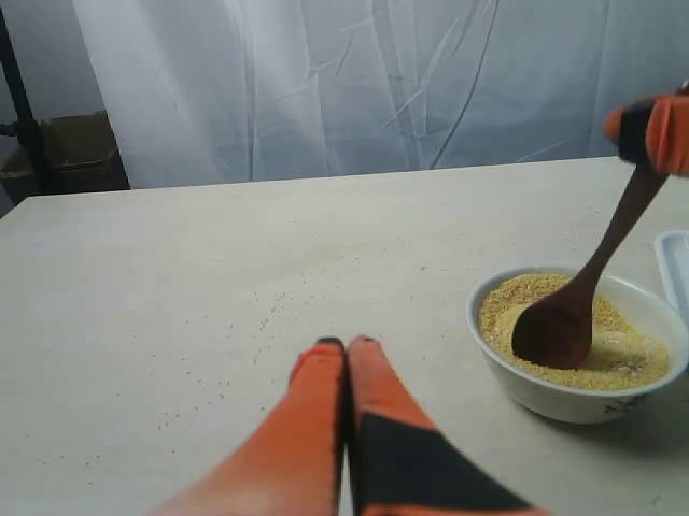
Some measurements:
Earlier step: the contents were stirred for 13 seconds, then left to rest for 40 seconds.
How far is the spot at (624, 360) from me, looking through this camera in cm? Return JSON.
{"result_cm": 32.2}
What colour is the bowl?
White
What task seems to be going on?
A robot gripper seems to be stirring or scooping yellowish crumbly food with a spoon.
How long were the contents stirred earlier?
The contents were stirred for 13 seconds.
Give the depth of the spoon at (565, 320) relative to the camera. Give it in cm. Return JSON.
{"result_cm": 34.1}
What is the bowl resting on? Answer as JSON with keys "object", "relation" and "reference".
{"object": "bowl", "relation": "on", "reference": "table"}
